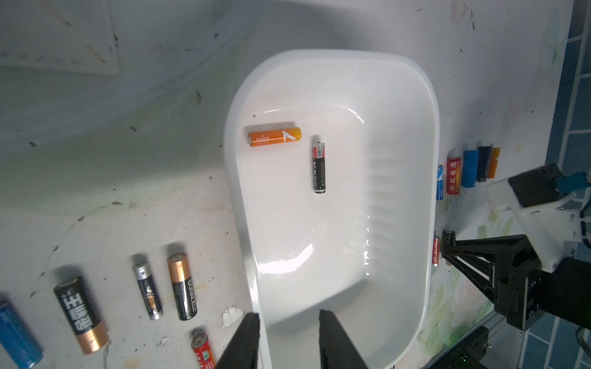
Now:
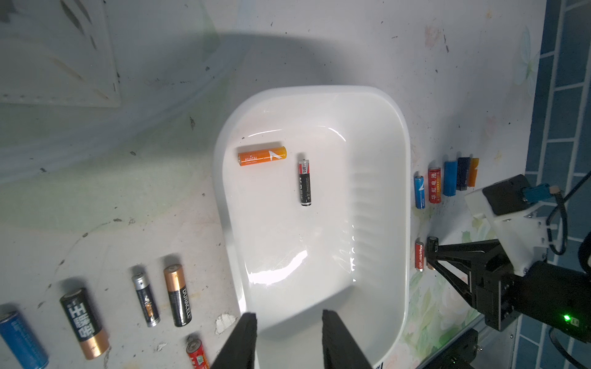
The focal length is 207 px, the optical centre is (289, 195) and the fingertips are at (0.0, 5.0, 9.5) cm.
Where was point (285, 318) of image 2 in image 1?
[295, 313]
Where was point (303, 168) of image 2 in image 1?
[317, 151]
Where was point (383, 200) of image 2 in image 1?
[404, 189]
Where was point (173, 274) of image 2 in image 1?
[177, 263]
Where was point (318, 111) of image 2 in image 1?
[337, 86]
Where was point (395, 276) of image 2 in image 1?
[414, 271]
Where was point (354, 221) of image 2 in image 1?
[370, 211]
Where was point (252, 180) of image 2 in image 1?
[263, 163]
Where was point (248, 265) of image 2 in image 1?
[257, 256]
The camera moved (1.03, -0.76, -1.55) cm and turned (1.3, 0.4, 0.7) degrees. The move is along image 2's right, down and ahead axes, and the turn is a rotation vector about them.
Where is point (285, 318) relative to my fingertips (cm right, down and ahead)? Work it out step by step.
Same point in image 1: (295, 313)
Lens distortion: small
With the camera's turn undone = (295, 313) rotated by (-1.3, -0.4, -0.7) degrees = (295, 319)
Parallax in x = 295 - 285 = 10 px
Pixels from centre = 295 - 289 = 6 px
Depth = (focal length * move right - pixels from centre * move ahead) / parallax = (207 * 1.03 - 6 * (-1.55)) / 10 = (213.21 - (-9.3)) / 10 = 222.51 / 10 = 22.3 cm
Right of the camera ~ -0.4 cm
Down from the camera ~ 12.3 cm
From the fingertips = (right, down, depth) - fingertips = (-0.4, 12.3, 22.3) - (0.0, 5.0, 9.5) = (-0.4, 7.3, 12.8) cm
Between the fingers? no
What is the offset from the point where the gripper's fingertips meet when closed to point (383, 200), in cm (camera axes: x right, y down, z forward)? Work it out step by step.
Same point in image 1: (404, 189)
Lens distortion: small
With the camera's turn undone = (404, 189) rotated by (-1.3, -0.4, -0.7) degrees = (402, 192)
Parallax in x = 402 - 383 = 19 px
Pixels from centre = 402 - 289 = 113 px
Depth = (focal length * move right - pixels from centre * move ahead) / parallax = (207 * 1.03 - 113 * (-1.55)) / 19 = (213.21 - (-175.15)) / 19 = 388.36 / 19 = 20.4 cm
Right of the camera = (x - centre x) * depth / focal length = (383 - 289) * 20.4 / 207 = 9.3 cm
Down from the camera = (y - centre y) * depth / focal length = (200 - 195) * 20.4 / 207 = 0.5 cm
From the fingertips = (right, down, depth) - fingertips = (9.3, 0.5, 20.4) - (0.0, 5.0, 9.5) = (9.3, -4.5, 10.9) cm
Between the fingers? no
